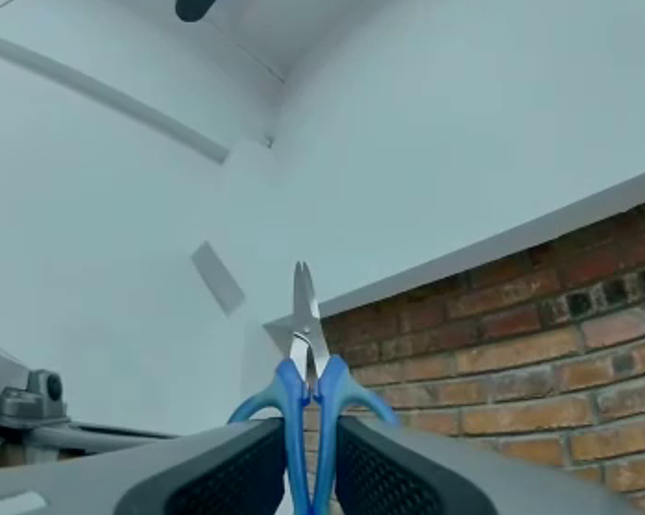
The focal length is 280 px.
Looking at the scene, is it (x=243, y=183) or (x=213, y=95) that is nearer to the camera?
(x=243, y=183)

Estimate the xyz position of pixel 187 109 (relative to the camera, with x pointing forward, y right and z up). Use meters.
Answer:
(1.063, -0.575, 0.648)

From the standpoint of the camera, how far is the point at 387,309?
0.69 metres

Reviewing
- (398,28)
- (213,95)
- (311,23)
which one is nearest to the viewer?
(398,28)

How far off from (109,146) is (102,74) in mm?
345

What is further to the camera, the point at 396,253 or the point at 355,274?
the point at 355,274

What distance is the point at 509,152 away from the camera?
0.44 m

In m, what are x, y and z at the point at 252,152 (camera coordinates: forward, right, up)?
(1.105, -0.289, 0.441)

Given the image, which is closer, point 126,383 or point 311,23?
point 126,383

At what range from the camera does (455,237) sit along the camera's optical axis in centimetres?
46.3

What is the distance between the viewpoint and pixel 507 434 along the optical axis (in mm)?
381

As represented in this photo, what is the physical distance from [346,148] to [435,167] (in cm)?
35.2

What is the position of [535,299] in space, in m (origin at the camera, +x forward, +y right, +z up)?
(0.443, 0.398, -0.073)

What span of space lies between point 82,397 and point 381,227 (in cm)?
86.3

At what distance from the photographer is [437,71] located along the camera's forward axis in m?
0.66

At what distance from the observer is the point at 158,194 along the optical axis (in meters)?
0.91

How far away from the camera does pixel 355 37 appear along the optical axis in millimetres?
1166

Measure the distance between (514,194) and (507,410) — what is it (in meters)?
0.38

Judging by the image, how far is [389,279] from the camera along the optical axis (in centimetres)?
55.1

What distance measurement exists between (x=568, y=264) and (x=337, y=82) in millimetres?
1080

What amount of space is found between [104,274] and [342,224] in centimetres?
70.8

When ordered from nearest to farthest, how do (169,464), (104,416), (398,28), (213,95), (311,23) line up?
1. (169,464)
2. (104,416)
3. (398,28)
4. (213,95)
5. (311,23)

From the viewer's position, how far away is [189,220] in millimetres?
954
